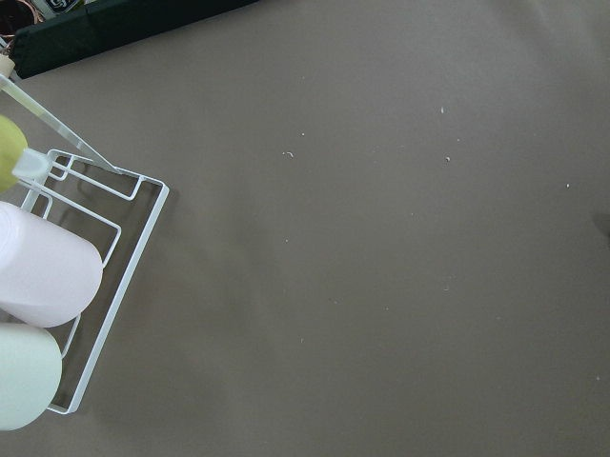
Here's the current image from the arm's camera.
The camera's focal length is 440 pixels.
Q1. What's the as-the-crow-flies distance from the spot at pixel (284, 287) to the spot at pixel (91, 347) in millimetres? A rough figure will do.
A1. 191

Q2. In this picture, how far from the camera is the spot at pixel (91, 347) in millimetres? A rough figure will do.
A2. 417

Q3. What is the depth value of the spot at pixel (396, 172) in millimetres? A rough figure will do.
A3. 450

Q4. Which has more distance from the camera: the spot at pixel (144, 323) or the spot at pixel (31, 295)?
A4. spot at pixel (144, 323)

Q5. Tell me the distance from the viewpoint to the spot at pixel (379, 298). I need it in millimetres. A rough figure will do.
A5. 417

